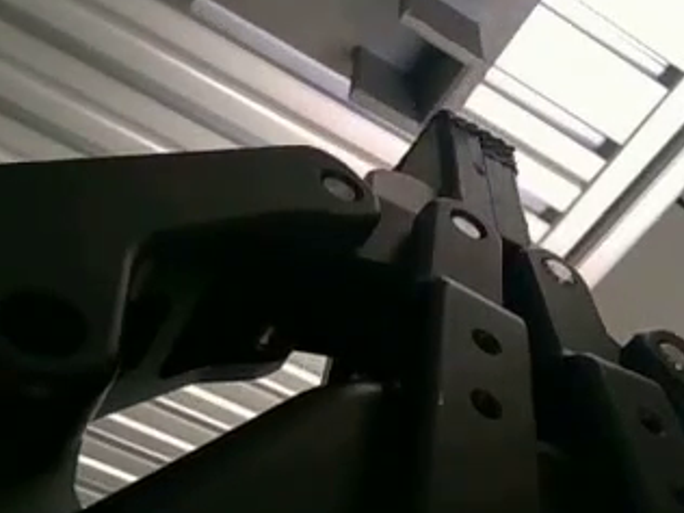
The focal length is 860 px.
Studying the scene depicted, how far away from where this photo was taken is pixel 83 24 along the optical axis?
337 mm

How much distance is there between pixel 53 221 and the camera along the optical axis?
0.271ft

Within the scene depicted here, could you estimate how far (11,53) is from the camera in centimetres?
34.6

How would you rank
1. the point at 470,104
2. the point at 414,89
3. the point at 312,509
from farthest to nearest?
the point at 470,104, the point at 414,89, the point at 312,509

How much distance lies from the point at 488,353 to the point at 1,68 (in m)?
0.313

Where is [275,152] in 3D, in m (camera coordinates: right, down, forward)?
(-0.008, -0.013, 0.108)

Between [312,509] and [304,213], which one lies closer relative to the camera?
[312,509]

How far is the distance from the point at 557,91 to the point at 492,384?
0.274 m

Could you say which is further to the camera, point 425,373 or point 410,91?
point 410,91

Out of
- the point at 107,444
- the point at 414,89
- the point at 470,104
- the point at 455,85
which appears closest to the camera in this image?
the point at 455,85

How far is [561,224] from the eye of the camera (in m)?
0.374

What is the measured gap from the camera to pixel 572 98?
0.338m

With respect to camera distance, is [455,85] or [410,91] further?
[410,91]

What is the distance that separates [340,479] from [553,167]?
30.1cm

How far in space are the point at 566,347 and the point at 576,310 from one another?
0.48 inches

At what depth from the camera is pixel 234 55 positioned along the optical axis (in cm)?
34.0

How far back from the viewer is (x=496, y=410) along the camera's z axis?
0.271 feet

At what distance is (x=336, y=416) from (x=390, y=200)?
0.045 metres

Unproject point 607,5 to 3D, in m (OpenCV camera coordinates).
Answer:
(0.102, -0.096, 0.315)

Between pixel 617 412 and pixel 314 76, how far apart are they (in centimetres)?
27.1

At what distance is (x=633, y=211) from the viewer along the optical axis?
0.364m

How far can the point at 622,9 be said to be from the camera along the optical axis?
1.033ft

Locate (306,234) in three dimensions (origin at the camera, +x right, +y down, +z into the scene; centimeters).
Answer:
(-0.4, -0.3, 10.0)
